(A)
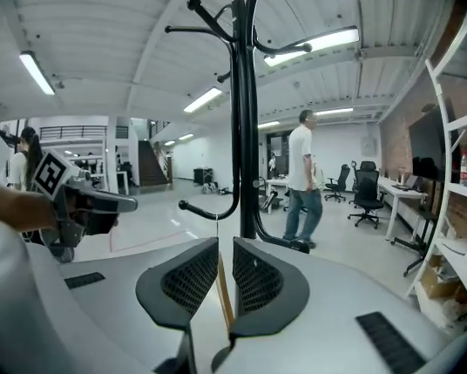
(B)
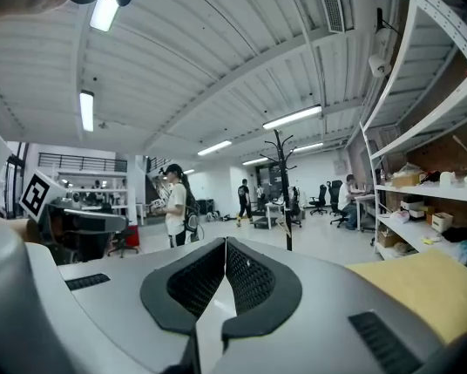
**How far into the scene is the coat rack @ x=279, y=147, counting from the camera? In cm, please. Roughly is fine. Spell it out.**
one hundred eighteen centimetres

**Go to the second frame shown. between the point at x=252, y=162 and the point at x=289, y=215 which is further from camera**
the point at x=252, y=162

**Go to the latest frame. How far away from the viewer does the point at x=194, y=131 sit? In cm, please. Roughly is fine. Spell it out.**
three hundred eighteen centimetres

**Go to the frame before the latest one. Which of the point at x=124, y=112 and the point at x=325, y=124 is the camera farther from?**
the point at x=325, y=124

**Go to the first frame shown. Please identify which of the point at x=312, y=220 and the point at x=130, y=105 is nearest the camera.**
the point at x=312, y=220

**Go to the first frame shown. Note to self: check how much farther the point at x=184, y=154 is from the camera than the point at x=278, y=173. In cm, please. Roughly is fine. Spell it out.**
two hundred fifty-one centimetres

